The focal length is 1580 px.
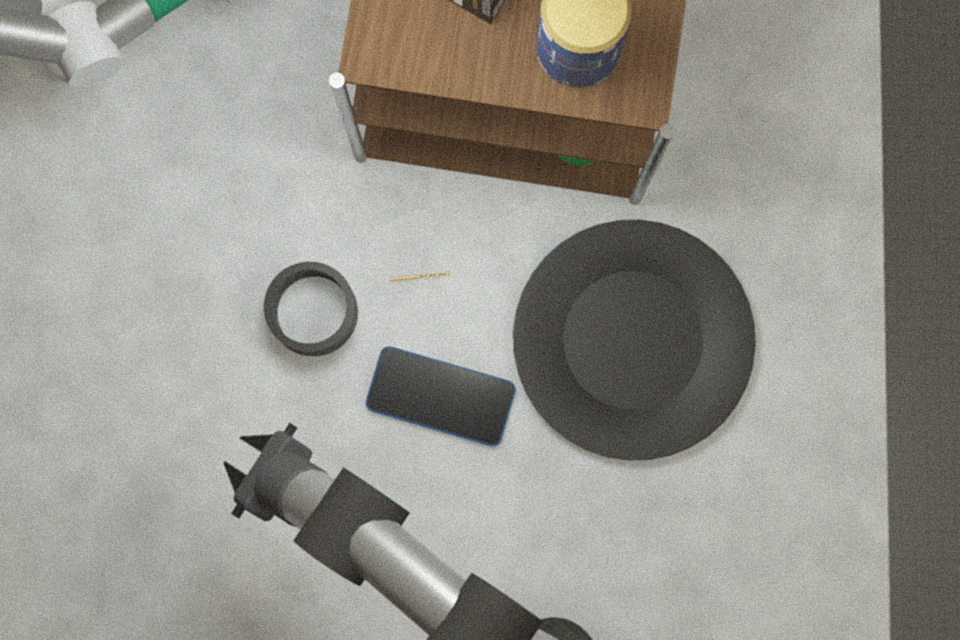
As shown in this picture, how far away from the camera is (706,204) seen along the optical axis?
1676 millimetres

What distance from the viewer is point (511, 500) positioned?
163.5 cm

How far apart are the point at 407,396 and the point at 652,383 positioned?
25.5cm

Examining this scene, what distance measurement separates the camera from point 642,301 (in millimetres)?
1658

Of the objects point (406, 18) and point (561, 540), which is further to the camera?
point (561, 540)

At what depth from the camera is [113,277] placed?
5.464 feet

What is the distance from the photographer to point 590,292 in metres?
1.660

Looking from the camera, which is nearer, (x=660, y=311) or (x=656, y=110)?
(x=656, y=110)

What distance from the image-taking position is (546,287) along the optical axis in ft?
5.421

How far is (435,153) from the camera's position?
167.8 cm

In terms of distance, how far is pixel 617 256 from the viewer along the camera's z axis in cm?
165.9

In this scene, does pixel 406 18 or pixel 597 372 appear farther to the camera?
pixel 597 372

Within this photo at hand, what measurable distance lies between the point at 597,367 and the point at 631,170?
0.213m

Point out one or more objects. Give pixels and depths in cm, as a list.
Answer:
- phone (440, 396): 164.1 cm

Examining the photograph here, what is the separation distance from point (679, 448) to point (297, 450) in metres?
0.423

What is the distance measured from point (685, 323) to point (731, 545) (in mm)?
234

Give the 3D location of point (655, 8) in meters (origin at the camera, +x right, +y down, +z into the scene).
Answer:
(0.156, -0.276, 1.403)

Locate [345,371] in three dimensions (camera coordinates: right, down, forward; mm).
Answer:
(-140, 54, 1653)
